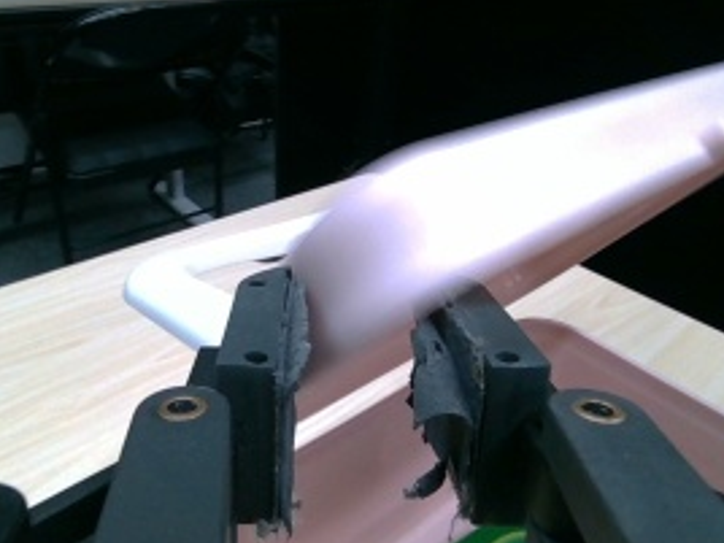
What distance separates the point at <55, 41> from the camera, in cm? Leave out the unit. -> 99.3
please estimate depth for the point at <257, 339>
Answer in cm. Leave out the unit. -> 8.2
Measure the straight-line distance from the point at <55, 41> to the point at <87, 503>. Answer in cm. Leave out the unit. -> 114.5
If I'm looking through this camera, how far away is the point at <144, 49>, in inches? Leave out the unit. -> 45.5
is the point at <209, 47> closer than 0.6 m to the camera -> No.
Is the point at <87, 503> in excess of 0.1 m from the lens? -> No.
